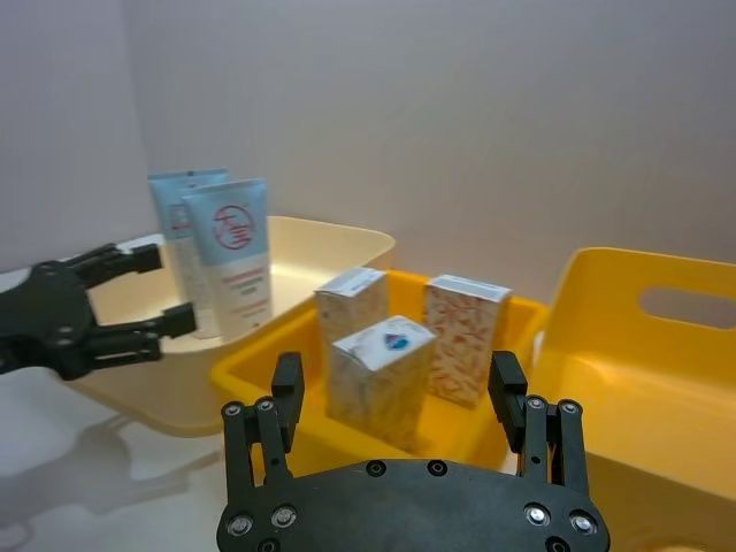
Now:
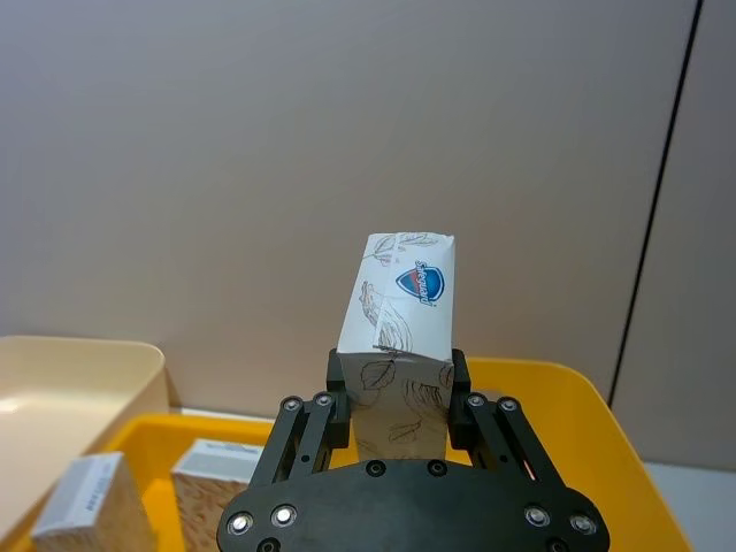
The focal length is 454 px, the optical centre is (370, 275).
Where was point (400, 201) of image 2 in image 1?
[658, 95]
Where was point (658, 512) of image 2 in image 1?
out of view
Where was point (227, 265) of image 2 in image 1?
[467, 159]
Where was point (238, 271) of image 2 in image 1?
[477, 166]
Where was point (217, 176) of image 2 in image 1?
[477, 75]
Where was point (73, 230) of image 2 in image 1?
[343, 127]
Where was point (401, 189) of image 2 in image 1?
[662, 81]
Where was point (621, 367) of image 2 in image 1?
out of view
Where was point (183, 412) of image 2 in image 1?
hidden
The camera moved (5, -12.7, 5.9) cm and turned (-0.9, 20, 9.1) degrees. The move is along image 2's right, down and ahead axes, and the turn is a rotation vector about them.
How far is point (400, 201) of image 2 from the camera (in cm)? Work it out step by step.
Match in image 1: (658, 95)
Lens distortion: small
Without the rotation = (658, 95) rotated by (0.9, -20, -9.1) degrees = (444, 84)
Shift in y = 84 − 201 = -117 px
Pixels from centre = 84 − 275 = -191 px
Depth = (focal length × move down − pixels from centre × move ahead) ÷ shift = (454 × (-12.7) − (-191) × 5.9) ÷ (-117) = (-5765.8 − (-1126.9)) ÷ (-117) = -4638.9 ÷ (-117) = 39.6 cm
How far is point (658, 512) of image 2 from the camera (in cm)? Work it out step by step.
Match in image 1: out of view, so can't triangulate
Depth ≈ 26.3 cm
